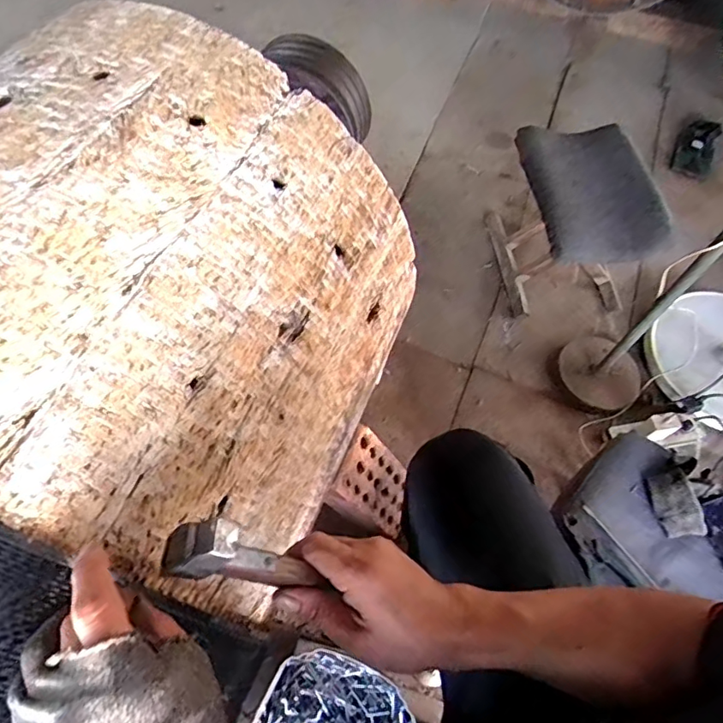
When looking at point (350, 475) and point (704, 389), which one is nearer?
point (350, 475)

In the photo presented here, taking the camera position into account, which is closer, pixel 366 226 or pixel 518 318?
pixel 366 226

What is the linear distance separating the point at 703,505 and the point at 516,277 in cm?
59.2

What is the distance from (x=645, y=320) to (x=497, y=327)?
29.7 cm

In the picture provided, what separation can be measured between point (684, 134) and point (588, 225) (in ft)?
2.175

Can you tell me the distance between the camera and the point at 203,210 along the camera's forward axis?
1.394 ft

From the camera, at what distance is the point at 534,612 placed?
1.246 ft

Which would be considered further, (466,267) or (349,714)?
(466,267)

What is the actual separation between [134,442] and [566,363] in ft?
3.000

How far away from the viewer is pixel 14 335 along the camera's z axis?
0.341 metres

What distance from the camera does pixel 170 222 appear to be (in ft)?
1.345

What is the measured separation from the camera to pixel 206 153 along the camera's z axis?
441 millimetres

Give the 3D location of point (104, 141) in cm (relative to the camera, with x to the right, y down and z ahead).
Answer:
(-20.4, -17.5, 41.5)

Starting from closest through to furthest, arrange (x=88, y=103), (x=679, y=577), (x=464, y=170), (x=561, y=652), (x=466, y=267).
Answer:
(x=561, y=652) < (x=88, y=103) < (x=679, y=577) < (x=466, y=267) < (x=464, y=170)

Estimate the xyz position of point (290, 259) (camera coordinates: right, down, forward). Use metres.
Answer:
(-0.063, -0.092, 0.467)

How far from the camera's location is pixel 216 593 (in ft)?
1.323

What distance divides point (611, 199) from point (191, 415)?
866mm

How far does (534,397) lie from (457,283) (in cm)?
30.9

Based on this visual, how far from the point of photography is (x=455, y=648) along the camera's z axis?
362 mm

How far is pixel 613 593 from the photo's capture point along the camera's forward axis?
1.318 feet

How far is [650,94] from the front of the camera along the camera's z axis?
1.335 meters

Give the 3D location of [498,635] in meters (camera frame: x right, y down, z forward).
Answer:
(0.097, 0.193, 0.367)

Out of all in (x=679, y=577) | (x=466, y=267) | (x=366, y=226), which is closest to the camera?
(x=366, y=226)
